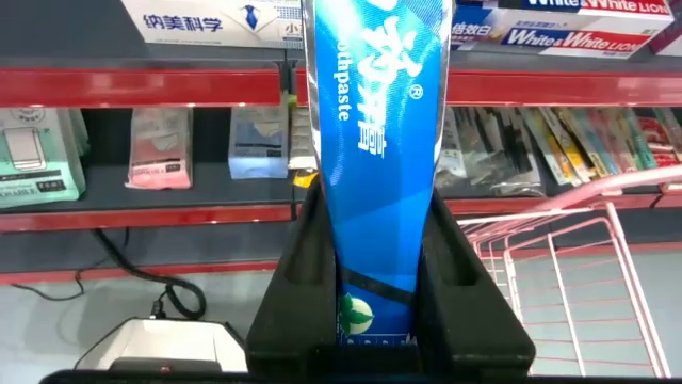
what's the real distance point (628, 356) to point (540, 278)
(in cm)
around 37.0 cm
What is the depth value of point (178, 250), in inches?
around 41.0 in
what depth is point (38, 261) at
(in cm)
around 98.9 cm
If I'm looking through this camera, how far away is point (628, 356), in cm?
around 117.9 cm
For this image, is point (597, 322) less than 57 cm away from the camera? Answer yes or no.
no
